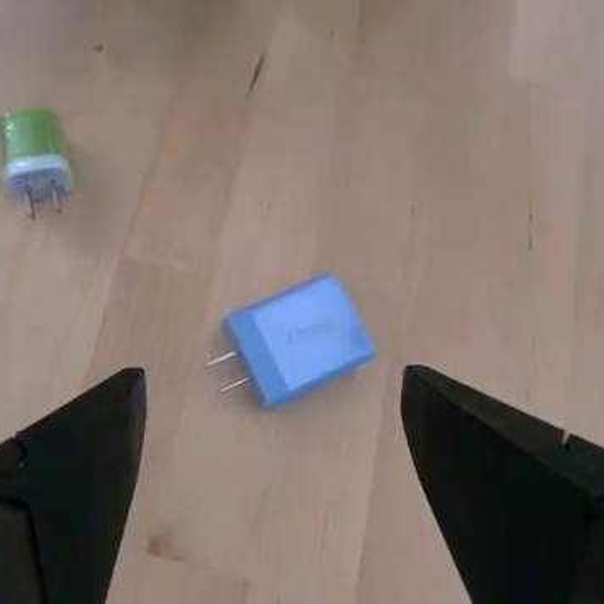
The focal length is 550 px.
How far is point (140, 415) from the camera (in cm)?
9.9
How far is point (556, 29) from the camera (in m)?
0.33
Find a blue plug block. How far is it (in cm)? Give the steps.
Location: (296, 334)
Endpoints: (245, 363), (356, 311)
Span in the image = sqrt((356 - 245)^2 + (363 - 311)^2) = 123 px
Physical span: about 5.5 cm
Depth = focal length * physical span / span in the image = 550 * 5.5 / 123 = 24.6 cm
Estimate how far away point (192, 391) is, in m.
0.25
